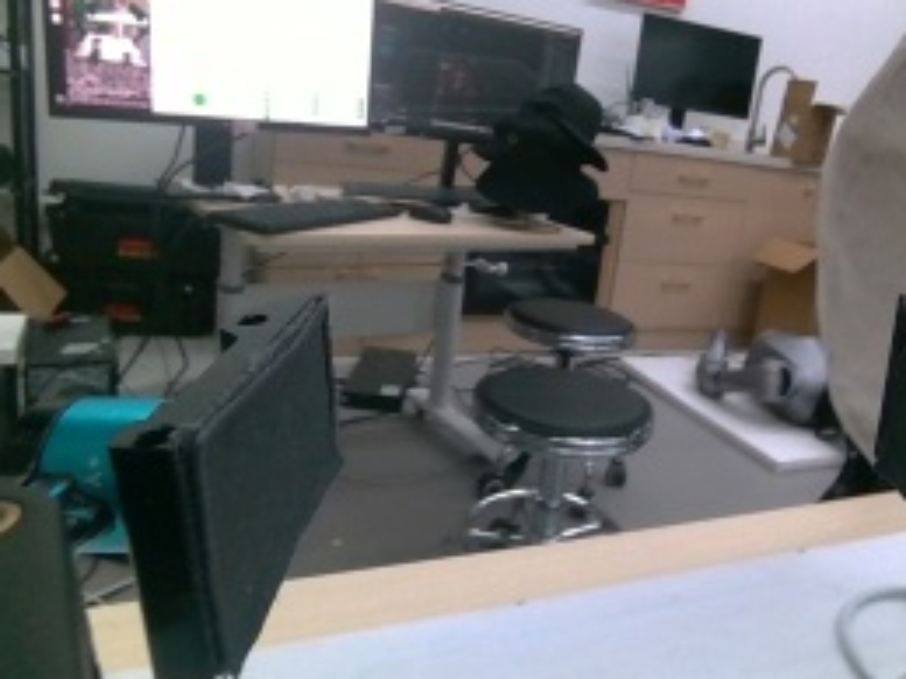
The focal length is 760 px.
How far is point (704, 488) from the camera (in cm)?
194.4
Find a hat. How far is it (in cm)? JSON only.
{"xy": [536, 152], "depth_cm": 162.0}
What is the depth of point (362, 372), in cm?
230.9
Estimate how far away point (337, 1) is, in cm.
156.2
